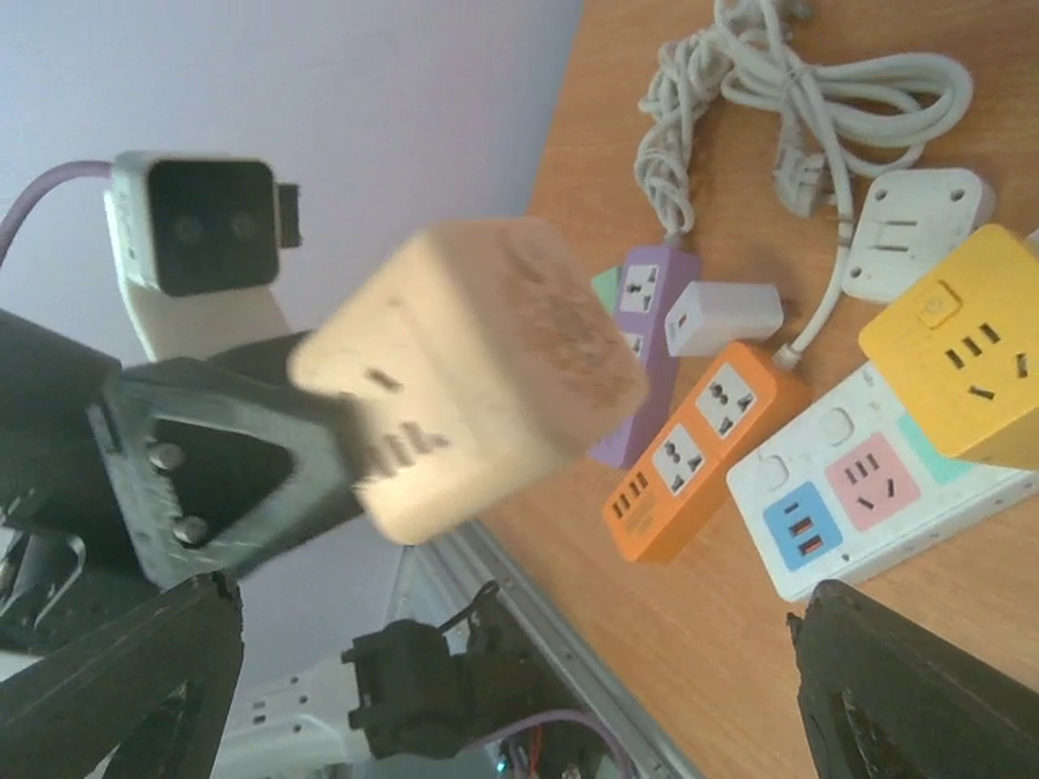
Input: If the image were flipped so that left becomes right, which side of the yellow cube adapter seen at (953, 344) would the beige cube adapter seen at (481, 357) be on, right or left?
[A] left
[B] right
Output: [B]
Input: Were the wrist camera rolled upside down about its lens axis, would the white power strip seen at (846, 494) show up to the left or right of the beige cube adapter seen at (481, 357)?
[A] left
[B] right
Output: [A]
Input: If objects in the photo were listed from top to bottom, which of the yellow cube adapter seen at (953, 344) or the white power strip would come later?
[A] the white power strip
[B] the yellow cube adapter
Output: [A]
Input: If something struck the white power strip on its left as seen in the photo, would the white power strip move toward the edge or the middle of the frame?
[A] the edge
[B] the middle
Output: [A]
